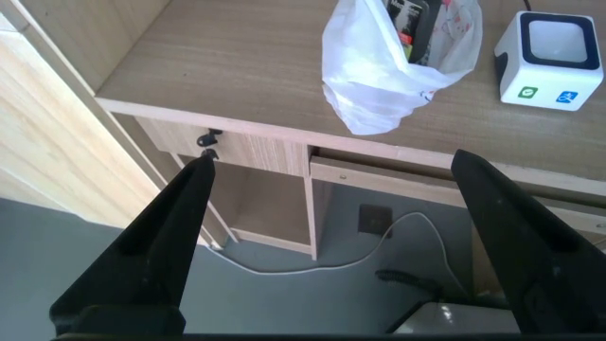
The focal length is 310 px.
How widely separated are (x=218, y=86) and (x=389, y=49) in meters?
0.266

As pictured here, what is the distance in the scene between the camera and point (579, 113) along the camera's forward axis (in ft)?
1.345

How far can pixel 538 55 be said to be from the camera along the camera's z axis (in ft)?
1.258

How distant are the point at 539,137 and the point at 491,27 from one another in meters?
0.235

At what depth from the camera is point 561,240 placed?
0.271ft

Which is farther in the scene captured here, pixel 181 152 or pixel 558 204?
pixel 181 152

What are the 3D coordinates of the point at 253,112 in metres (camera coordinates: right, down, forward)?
(-0.069, -0.091, 0.430)

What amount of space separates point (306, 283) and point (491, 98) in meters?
0.785

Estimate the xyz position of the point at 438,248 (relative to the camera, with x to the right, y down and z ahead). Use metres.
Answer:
(0.464, 0.241, 1.042)

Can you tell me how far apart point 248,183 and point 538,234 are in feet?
3.317

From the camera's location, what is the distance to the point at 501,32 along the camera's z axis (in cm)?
50.2

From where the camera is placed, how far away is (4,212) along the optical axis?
3.920ft

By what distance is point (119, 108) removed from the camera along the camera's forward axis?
18.48 inches

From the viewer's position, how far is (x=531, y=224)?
8.9 cm

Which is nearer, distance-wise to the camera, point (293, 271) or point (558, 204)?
point (558, 204)

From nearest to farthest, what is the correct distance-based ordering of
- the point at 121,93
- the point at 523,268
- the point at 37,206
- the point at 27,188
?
the point at 523,268 → the point at 121,93 → the point at 27,188 → the point at 37,206

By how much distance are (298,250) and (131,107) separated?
2.369ft

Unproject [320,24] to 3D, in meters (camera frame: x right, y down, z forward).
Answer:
(0.032, -0.268, 0.534)

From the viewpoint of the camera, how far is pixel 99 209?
0.931m

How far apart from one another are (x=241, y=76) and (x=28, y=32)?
0.261m

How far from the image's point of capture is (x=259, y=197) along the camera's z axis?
1.038 m

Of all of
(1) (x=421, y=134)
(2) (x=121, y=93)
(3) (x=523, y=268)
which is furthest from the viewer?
(2) (x=121, y=93)

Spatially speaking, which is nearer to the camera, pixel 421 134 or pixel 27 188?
pixel 421 134
